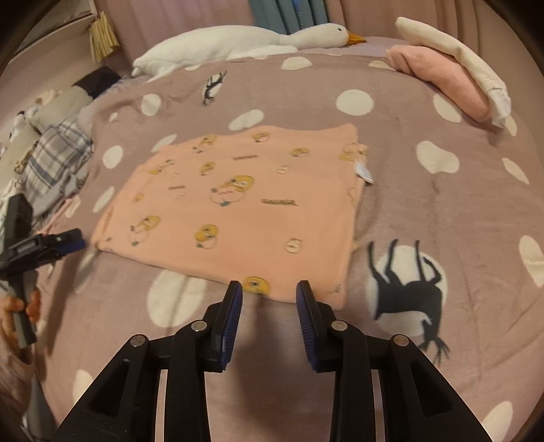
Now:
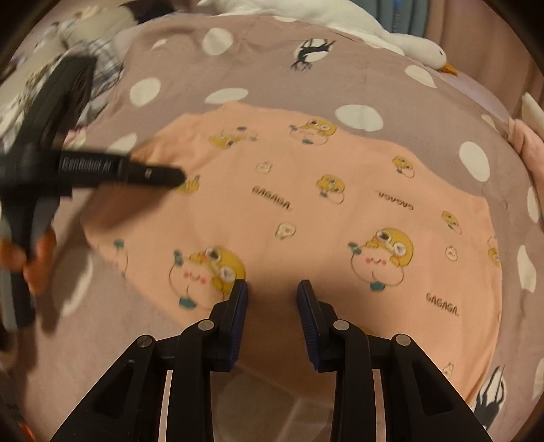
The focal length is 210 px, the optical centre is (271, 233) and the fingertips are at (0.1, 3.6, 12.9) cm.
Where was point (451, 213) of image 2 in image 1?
[302, 148]
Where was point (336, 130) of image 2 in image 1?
[217, 137]
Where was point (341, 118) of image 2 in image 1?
[231, 127]
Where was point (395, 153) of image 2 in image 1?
[258, 132]
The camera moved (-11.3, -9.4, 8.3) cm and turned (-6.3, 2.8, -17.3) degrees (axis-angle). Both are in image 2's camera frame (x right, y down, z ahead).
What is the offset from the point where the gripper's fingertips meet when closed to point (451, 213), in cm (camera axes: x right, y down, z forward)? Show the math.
In image 1: (302, 148)
Lens distortion: too large to triangulate
Estimated depth: about 14.6 cm
Right of the camera: about 17.2 cm
Down from the camera: about -1.9 cm
From the fingertips = (right, down, depth) - fingertips = (17.2, -1.9, 14.6) - (0.1, 3.6, 12.9) = (17.1, -5.5, 1.7) cm
Would closing now pinch that exact spot? no
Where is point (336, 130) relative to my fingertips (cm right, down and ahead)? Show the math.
In image 1: (217, 137)
Lens distortion: too large to triangulate
Estimated depth: about 19.8 cm
Right of the camera: about 6.9 cm
Down from the camera: about -11.0 cm
From the fingertips = (right, down, depth) - fingertips = (6.9, -11.0, 19.8) - (0.1, 3.6, 12.9) = (6.8, -14.6, 6.9) cm
Would closing now pinch that exact spot? no
